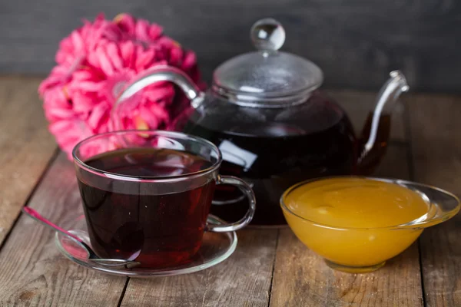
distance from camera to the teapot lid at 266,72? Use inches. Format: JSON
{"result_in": 30.5}
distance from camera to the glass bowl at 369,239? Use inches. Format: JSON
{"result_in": 26.3}
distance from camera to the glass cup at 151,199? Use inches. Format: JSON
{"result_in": 26.0}
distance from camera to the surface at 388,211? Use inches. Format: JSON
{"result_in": 27.0}
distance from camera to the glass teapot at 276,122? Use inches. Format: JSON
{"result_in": 29.8}
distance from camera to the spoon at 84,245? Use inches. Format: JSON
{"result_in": 27.7}
